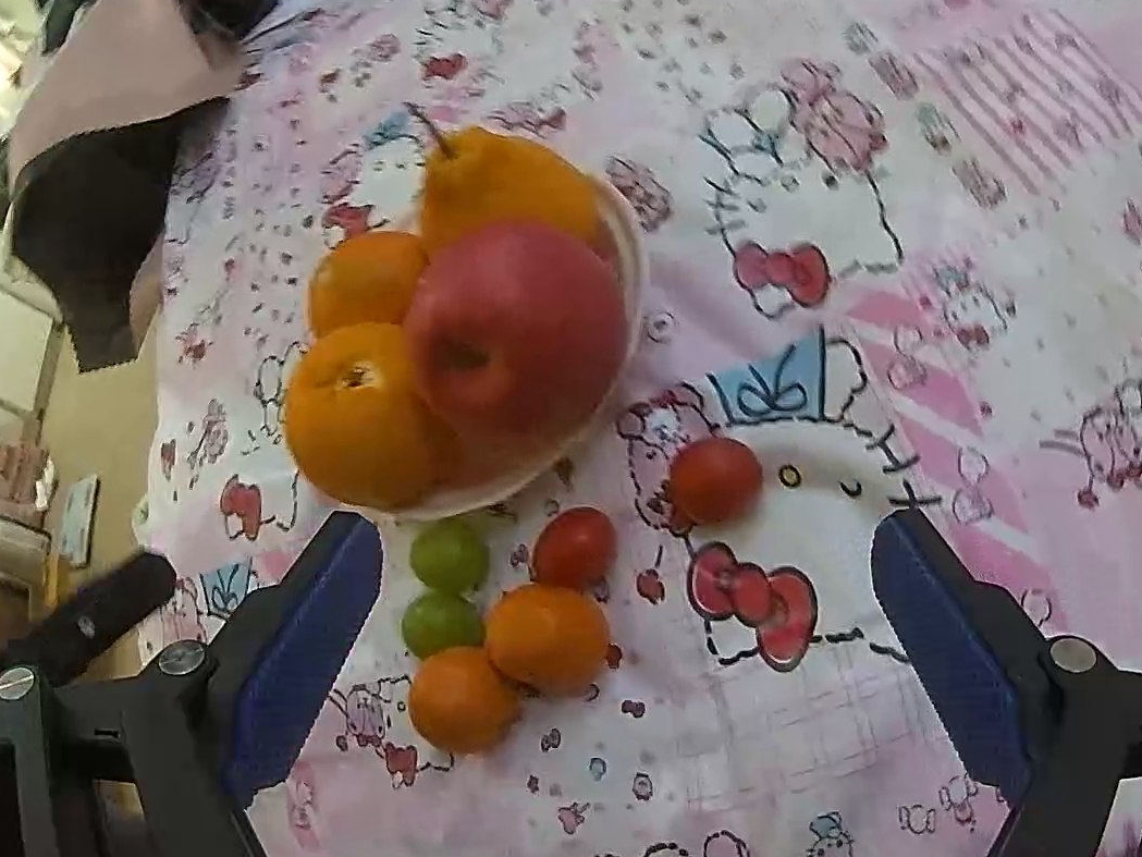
distance from the white bowl @ x=618, y=218 to the red apple @ x=516, y=326? No need to be exact. Don't use digits. eleven centimetres
What's the actual width across the red apple @ x=516, y=326? No need to be exact. Don't use digits. eight centimetres
Which object, the red apple @ x=516, y=326 or the white bowl @ x=618, y=218, has more distance to the camera? the white bowl
